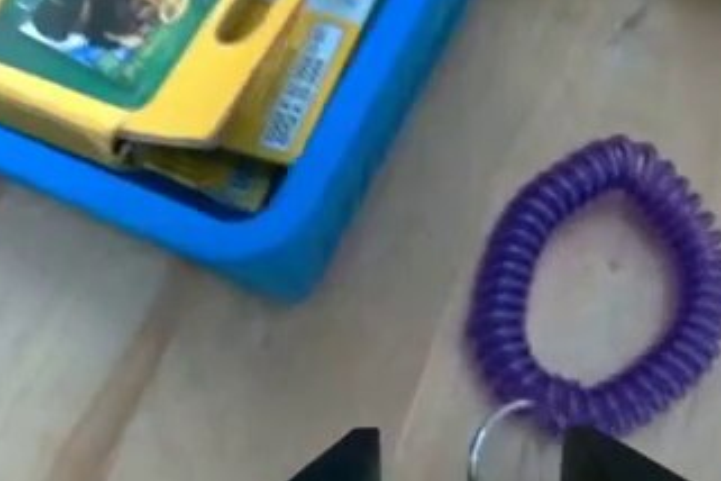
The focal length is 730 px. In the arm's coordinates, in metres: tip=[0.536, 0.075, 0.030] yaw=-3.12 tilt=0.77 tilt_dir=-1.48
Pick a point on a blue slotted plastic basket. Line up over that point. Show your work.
Blue slotted plastic basket: at (250, 241)
Spot straight below the gripper: (465, 479)
Error right in the image ≈ -0.025 m
Error up in the image ≈ 0.016 m
Image right, in the arm's axes = (cos(yaw), sin(yaw)) = (cos(-3.12), sin(-3.12)) = (-1.000, -0.022)
Image up, in the arm's axes = (-sin(yaw), cos(yaw)) = (0.022, -1.000)
Move = error right · image right + error up · image up = -0.025 · (-1.000, -0.022) + 0.016 · (0.022, -1.000) = (0.025, -0.015) m
Target = tip + move = (0.536, 0.075) + (0.025, -0.015) = (0.561, 0.060) m
Length of the move = √(0.025² + (-0.015)²) = 0.029 m
Lined up to begin with (within 0.02 m)? 0.029 ≥ 0.02, so no
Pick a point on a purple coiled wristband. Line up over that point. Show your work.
Purple coiled wristband: at (603, 286)
Spot straight below the gripper: (465, 479)
Error right in the image ≈ 0.027 m
Error up in the image ≈ 0.034 m
Image right, in the arm's axes = (cos(yaw), sin(yaw)) = (cos(-3.12), sin(-3.12)) = (-1.000, -0.022)
Image up, in the arm's axes = (-sin(yaw), cos(yaw)) = (0.022, -1.000)
Move = error right · image right + error up · image up = 0.027 · (-1.000, -0.022) + 0.034 · (0.022, -1.000) = (-0.026, -0.035) m
Target = tip + move = (0.536, 0.075) + (-0.026, -0.035) = (0.510, 0.040) m
Length of the move = √((-0.026)² + (-0.035)²) = 0.044 m
Lined up to begin with (within 0.02 m)? 0.044 ≥ 0.02, so no
